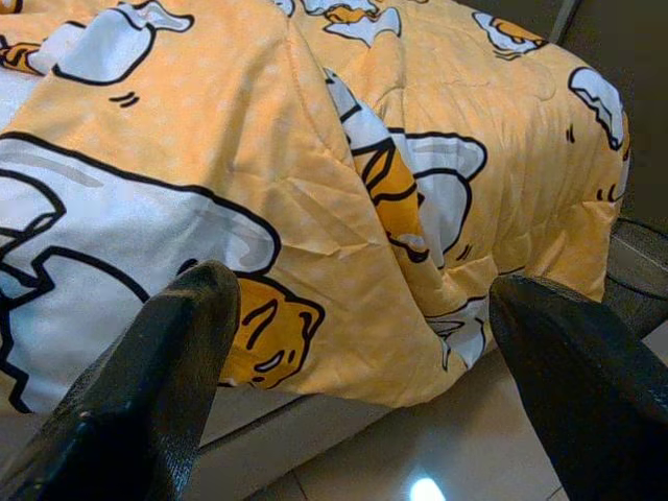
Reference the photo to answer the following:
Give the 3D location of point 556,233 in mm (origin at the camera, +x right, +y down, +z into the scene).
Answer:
(323, -23, 607)

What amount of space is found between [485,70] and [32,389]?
558 mm

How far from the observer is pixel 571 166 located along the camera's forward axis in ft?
1.764

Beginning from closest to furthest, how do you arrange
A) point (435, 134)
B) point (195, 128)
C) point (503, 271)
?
point (195, 128) < point (435, 134) < point (503, 271)

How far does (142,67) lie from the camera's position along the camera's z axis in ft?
1.227

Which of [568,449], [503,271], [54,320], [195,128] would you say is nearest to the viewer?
[568,449]

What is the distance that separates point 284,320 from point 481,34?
20.30 inches

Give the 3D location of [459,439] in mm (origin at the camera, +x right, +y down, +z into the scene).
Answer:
(240, 359, 796)

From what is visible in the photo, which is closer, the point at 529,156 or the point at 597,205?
the point at 529,156

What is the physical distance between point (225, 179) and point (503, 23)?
1.871ft

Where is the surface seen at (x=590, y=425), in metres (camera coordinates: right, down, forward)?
(0.042, 0.028, 0.068)

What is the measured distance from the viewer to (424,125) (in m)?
0.432

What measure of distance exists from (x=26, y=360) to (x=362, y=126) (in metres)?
0.294

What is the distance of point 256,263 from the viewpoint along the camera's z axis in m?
0.341

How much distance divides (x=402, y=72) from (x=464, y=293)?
0.886 ft

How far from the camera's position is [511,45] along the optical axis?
23.45 inches

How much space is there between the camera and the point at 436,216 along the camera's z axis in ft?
1.432

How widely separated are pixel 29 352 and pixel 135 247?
91 mm

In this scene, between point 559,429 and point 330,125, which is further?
point 330,125

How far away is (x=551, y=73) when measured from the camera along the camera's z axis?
1.798 ft

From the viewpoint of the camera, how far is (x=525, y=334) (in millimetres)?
87

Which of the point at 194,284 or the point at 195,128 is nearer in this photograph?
the point at 194,284

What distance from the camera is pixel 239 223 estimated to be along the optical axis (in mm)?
327
